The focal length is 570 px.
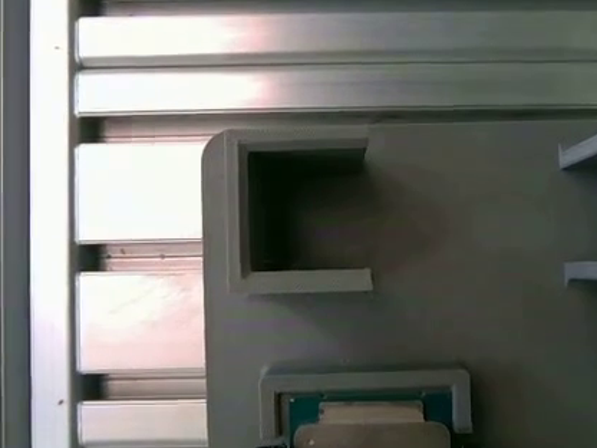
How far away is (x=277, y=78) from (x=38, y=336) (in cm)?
11.0

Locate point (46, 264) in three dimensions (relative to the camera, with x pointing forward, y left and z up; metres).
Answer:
(0.182, 0.078, -0.013)

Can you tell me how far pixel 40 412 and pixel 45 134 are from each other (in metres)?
0.087

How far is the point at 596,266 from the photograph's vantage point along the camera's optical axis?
144mm

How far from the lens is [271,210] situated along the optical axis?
167 millimetres

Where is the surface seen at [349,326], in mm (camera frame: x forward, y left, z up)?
(167, -15, -30)

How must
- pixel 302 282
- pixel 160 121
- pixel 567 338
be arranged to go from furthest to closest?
pixel 160 121, pixel 567 338, pixel 302 282

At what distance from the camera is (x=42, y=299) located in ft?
0.594

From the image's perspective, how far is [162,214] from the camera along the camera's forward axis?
18.0 centimetres

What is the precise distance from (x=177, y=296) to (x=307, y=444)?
0.061m

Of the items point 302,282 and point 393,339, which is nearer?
point 302,282

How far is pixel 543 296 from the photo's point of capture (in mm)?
165

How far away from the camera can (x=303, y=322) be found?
16.8cm

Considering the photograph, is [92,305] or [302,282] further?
[92,305]

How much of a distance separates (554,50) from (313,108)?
7.8 cm

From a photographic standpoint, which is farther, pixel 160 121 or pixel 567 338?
pixel 160 121

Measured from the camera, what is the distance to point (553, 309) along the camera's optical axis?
164 millimetres

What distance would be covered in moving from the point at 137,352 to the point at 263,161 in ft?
0.250

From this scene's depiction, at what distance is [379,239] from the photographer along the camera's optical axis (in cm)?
16.9

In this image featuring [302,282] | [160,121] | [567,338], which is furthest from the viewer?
[160,121]

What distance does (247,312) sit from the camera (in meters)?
0.169

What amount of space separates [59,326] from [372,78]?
124 millimetres

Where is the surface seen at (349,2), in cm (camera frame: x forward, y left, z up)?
(18.2, -1.6, 7.0)
